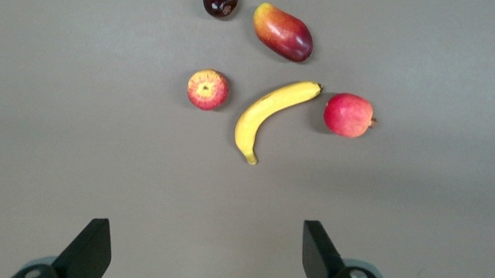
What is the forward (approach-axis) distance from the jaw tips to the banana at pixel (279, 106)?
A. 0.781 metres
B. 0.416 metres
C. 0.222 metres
B.
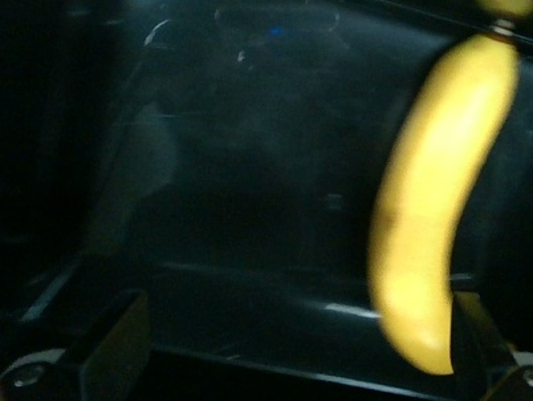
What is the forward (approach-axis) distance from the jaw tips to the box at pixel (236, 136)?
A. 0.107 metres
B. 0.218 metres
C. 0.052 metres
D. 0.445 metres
A.
